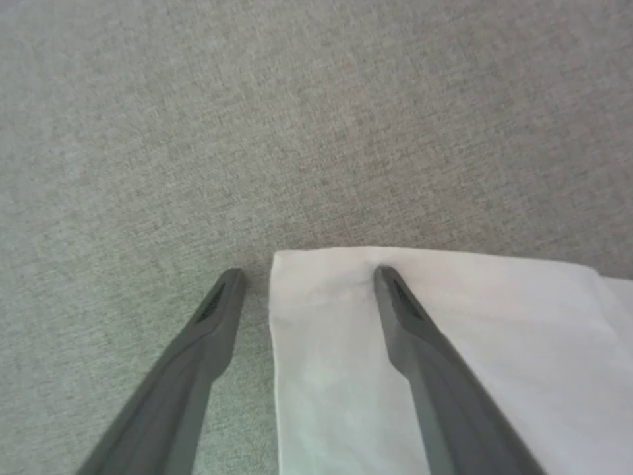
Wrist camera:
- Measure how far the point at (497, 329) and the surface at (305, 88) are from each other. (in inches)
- 4.0 inches
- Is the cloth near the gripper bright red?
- No, it's white.
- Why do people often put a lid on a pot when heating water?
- A lid keeps the heat in, so the water boils faster.
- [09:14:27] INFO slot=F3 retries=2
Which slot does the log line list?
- F3
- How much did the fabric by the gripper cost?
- The photo can't tell me that.
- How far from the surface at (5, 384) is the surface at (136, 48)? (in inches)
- 5.4 inches
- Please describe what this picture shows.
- Two dark gripper fingers are at the edge of a piece of white cloth lying on a grey, fabric-like surface.
